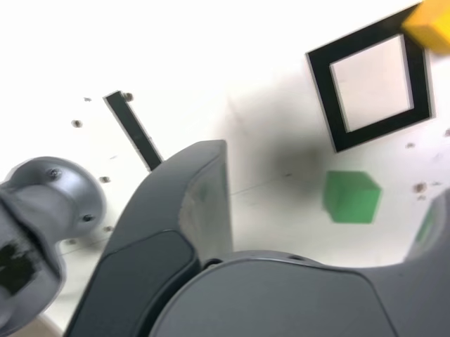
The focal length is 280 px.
Width-wise, the green cube at (x=352, y=194) comes in at 5.8 centimetres.
Measured point to point, the green cube at (x=352, y=194) and the yellow cube at (x=427, y=24) are 14.7 centimetres apart.
The depth of the green cube at (x=352, y=194) is 26.1 centimetres.
